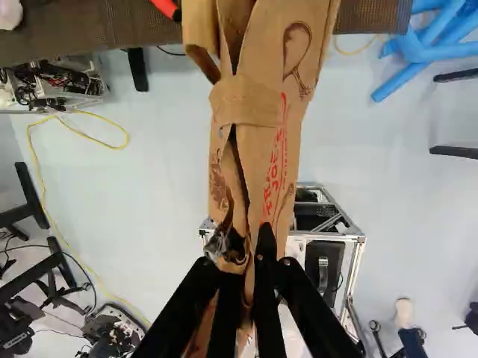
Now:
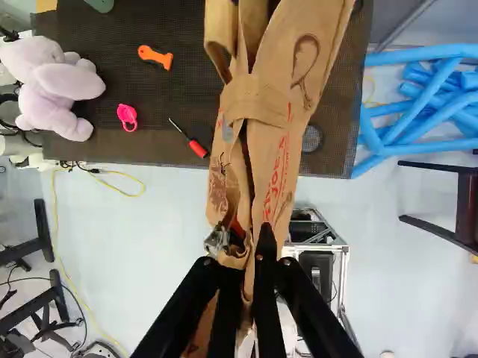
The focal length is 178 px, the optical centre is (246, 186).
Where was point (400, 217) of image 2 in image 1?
[432, 149]
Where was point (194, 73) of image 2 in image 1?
out of view
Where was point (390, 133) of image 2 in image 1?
[430, 31]
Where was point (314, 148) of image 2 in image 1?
out of view
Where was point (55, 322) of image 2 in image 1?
[63, 288]
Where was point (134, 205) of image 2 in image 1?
[121, 159]
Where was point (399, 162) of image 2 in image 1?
[435, 78]
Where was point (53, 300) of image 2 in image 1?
[56, 267]
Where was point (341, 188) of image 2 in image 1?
[363, 117]
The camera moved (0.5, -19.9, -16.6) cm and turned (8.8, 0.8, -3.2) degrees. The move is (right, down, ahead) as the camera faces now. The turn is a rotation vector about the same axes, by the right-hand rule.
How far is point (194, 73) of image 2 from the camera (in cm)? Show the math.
Same point in image 1: out of view, so can't triangulate
Estimated depth ≈ 53.3 cm
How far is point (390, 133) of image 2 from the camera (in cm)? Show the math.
Same point in image 1: (430, 31)
Lens distortion: too large to triangulate
Estimated depth ≈ 94.5 cm
